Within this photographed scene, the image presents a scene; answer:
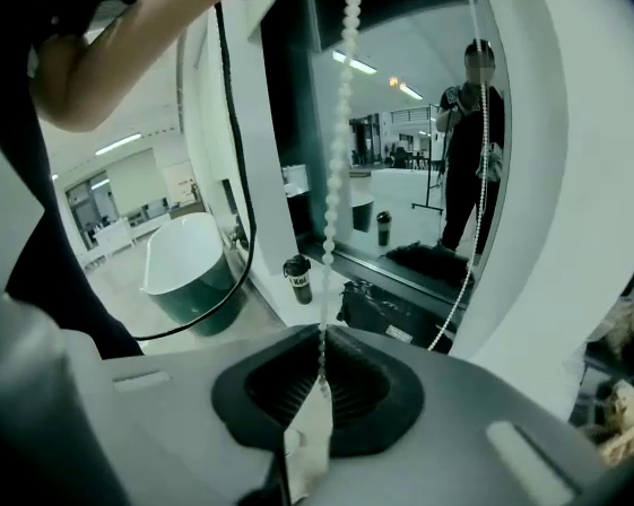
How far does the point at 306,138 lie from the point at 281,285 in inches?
29.45

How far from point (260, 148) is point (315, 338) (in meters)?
0.70

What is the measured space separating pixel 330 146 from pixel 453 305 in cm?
85.8

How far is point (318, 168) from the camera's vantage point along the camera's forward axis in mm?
829

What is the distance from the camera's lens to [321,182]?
858 millimetres

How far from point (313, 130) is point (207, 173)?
1.65 m

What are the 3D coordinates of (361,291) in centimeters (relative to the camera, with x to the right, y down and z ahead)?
(13.4, 12.1, 50.7)

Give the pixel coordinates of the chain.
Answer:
(340, 129)

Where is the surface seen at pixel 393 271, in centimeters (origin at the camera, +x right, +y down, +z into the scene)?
(30.9, 7.8, 64.8)

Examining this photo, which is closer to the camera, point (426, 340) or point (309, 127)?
point (426, 340)

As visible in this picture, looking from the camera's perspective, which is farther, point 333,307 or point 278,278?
point 278,278

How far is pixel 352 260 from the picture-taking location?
76.5 cm

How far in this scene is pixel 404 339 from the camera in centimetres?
35.7

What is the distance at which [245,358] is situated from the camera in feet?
0.21

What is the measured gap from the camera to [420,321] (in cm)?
37.3

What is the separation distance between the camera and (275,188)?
68.4cm

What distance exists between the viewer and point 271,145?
602 mm
